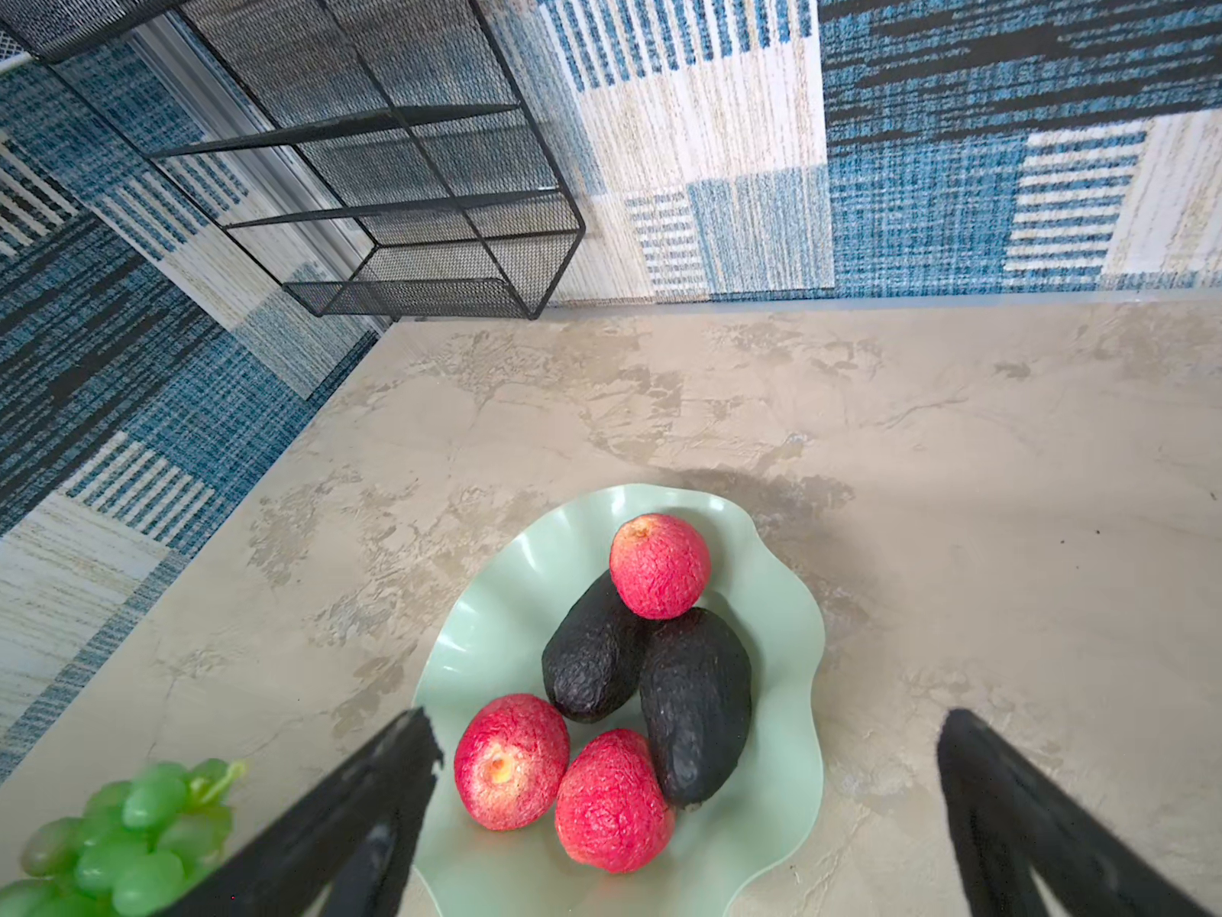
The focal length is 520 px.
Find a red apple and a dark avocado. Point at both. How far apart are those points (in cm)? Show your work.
Red apple: at (514, 743), depth ≈ 25.6 cm
Dark avocado: at (697, 663), depth ≈ 26.9 cm
Offset in the image plane ≈ 9.7 cm
Depth offset = 26.9 - 25.6 = 1.3 cm
Straight-line distance = √(offset in the image plane² + depth offset²) = √(9.7² + 1.3²) = 9.8 cm
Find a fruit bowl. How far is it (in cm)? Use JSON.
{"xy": [483, 870], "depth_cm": 24.2}
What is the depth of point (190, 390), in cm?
58.0
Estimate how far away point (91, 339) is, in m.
0.506
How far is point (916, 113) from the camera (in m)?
0.384
